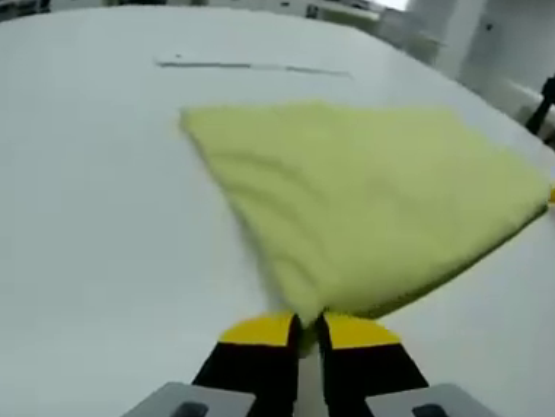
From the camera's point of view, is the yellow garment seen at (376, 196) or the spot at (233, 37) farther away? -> spot at (233, 37)
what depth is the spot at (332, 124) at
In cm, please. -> 27.1
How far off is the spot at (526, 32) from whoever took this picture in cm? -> 263.2
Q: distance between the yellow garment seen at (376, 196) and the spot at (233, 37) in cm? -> 44.9
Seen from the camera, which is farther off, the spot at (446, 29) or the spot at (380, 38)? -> spot at (446, 29)
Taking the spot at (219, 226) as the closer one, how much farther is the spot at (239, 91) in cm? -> 13.8
